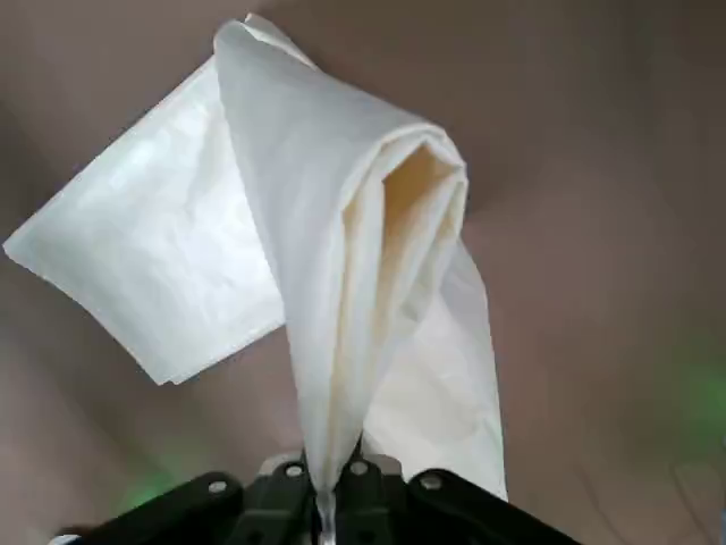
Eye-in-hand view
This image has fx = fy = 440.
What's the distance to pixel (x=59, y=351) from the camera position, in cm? 54.4
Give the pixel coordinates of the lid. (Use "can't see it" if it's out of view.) can't see it
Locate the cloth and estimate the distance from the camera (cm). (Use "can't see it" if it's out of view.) (x=342, y=285), 10.7 cm
